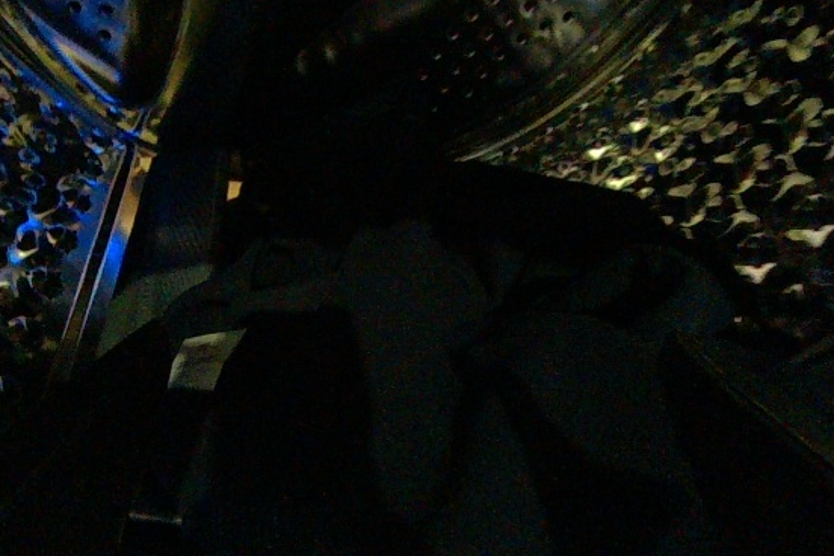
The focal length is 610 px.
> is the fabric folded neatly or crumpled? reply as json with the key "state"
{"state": "crumpled"}
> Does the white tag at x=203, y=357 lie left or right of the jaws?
left
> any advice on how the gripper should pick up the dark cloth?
pinch a raised fold of the fabric and lift it slowly so it doesn't snag.
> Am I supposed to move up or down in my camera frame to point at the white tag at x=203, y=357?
down
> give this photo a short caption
dark view inside a metal drum
